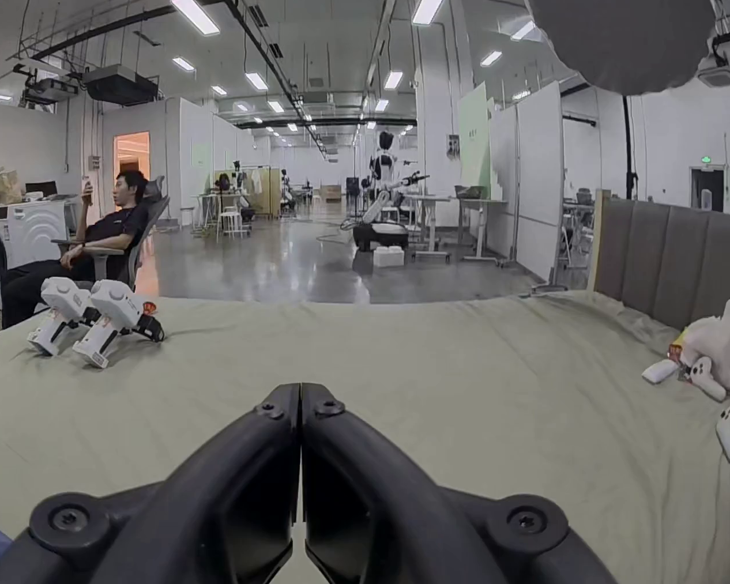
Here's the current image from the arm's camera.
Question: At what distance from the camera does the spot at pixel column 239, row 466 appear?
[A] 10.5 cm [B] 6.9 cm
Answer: [B] 6.9 cm

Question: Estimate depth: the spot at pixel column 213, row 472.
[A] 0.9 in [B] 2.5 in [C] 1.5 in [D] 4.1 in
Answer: [B] 2.5 in

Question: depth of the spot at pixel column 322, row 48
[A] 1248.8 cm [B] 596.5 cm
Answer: [B] 596.5 cm

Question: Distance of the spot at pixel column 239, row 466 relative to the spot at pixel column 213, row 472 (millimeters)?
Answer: 7 mm.

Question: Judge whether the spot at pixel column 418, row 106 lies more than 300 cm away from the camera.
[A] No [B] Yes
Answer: [B] Yes

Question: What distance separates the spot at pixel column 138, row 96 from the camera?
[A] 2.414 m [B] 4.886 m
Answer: [B] 4.886 m

